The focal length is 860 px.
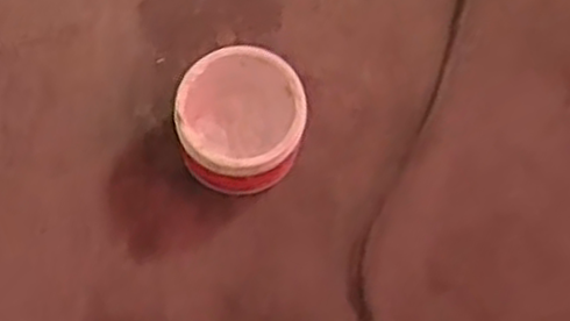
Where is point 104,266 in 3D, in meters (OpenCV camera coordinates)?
(-0.156, 0.092, 0.733)

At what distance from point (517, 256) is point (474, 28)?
20.9 cm

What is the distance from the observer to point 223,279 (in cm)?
73.1

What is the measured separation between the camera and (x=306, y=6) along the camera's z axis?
0.80 m

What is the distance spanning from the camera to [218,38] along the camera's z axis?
0.79m

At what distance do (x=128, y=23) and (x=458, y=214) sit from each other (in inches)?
13.40

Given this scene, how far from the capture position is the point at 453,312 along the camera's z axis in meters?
0.72

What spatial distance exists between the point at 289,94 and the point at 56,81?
0.21m

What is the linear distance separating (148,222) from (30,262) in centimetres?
10.9

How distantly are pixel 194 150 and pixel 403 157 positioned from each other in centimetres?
19.0

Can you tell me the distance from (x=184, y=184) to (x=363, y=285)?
0.571ft

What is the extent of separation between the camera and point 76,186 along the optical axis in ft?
2.47

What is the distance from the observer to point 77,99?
77.0cm

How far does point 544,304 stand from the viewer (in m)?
0.74

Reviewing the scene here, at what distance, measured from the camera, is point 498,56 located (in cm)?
79.3

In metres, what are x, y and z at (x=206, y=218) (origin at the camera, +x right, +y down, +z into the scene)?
(-0.068, 0.050, 0.745)

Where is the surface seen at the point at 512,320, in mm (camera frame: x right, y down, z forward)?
(181, 129, 728)

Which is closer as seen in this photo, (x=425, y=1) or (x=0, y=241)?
(x=0, y=241)

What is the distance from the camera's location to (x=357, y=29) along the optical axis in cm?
79.9
